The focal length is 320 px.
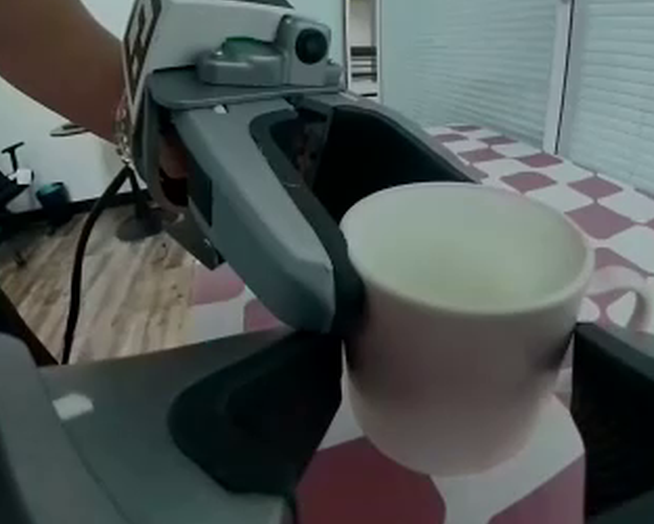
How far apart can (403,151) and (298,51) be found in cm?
7.6

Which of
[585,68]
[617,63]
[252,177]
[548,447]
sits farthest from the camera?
[585,68]

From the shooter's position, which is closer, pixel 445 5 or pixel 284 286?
pixel 284 286

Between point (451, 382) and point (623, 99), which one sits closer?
point (451, 382)

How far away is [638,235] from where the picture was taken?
0.241 meters

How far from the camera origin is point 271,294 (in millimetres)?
101

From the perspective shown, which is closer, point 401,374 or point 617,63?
point 401,374

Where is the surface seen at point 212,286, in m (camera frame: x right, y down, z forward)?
(-0.107, 0.024, 0.322)

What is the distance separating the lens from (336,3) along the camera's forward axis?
1850 millimetres

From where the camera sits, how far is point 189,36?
0.409 ft

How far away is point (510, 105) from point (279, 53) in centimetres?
63.9

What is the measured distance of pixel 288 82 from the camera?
0.149m

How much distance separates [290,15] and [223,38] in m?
0.037

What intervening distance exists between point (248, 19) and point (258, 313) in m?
0.216

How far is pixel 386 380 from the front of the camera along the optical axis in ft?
0.307

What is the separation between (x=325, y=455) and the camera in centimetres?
18.3

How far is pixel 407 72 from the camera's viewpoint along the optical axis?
1.046 m

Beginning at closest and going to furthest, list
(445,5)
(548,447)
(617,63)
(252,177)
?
1. (252,177)
2. (548,447)
3. (617,63)
4. (445,5)

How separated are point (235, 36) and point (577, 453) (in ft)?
0.909

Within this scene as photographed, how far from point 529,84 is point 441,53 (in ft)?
1.346

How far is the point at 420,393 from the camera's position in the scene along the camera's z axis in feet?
0.289

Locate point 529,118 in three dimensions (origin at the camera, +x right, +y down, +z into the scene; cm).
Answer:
(40.1, -28.8, 51.2)

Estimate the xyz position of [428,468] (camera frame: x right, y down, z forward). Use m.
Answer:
(0.029, 0.073, 0.104)
